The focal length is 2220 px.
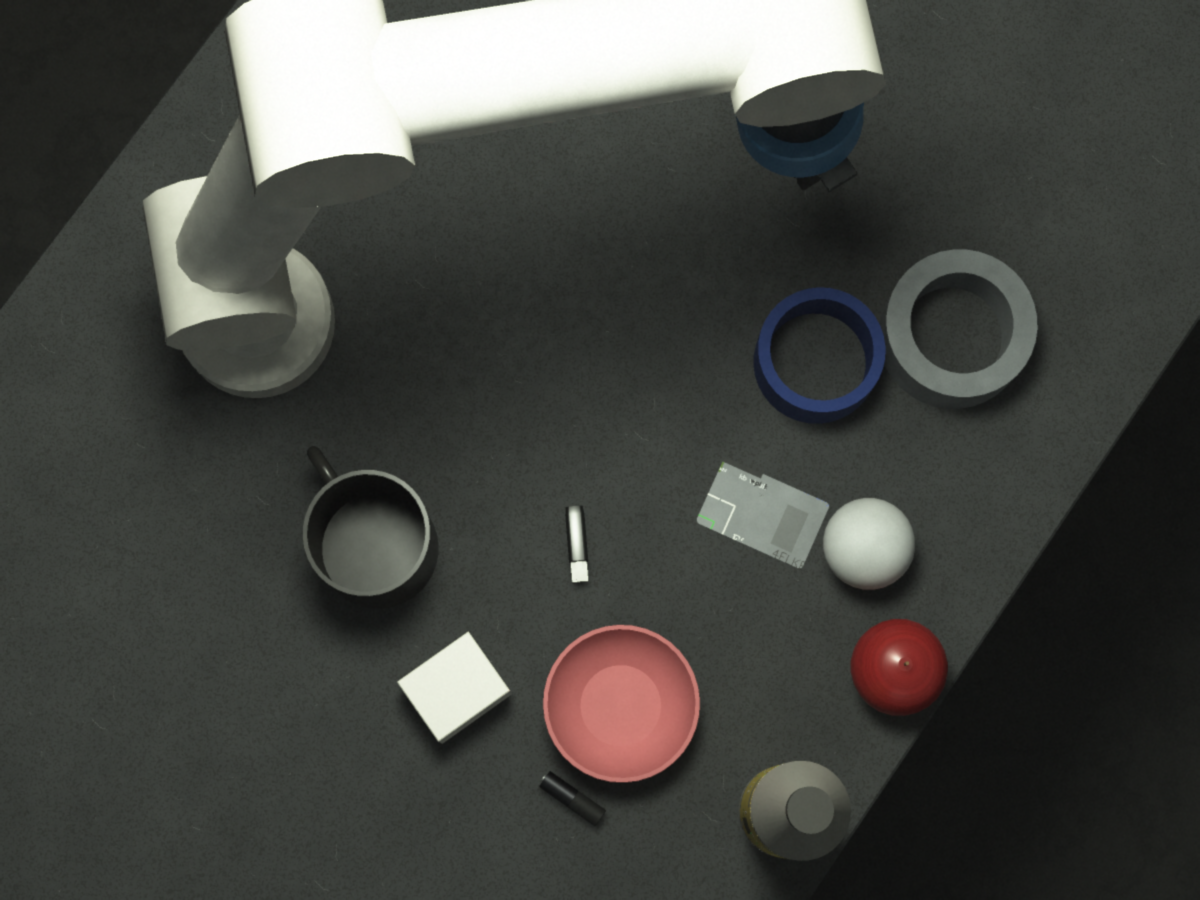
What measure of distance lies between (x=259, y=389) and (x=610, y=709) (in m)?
0.35

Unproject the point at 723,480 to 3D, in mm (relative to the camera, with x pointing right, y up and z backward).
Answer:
(92, -23, -1658)

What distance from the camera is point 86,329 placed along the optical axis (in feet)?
5.49

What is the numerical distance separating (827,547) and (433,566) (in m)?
0.29

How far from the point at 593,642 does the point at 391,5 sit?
20.44 inches

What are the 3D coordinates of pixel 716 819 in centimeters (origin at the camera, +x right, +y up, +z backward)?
(8.5, -26.9, -161.7)

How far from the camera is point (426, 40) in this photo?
3.946 feet

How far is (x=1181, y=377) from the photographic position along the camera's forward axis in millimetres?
2403

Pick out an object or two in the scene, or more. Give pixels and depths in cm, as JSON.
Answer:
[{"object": "box", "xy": [454, 688], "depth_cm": 158.7}, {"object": "card", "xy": [762, 513], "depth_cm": 165.4}]

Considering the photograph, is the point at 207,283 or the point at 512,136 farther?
the point at 512,136

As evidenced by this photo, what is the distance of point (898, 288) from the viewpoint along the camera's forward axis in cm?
163.4

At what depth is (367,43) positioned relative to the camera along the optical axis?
119.3 centimetres

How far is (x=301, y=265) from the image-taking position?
164.8cm

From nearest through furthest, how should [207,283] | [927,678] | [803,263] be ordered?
[207,283] < [927,678] < [803,263]

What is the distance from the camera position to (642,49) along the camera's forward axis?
1.23 meters

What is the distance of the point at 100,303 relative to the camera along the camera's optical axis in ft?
5.50

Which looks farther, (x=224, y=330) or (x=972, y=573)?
(x=972, y=573)

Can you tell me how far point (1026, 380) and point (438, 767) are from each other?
0.53 meters
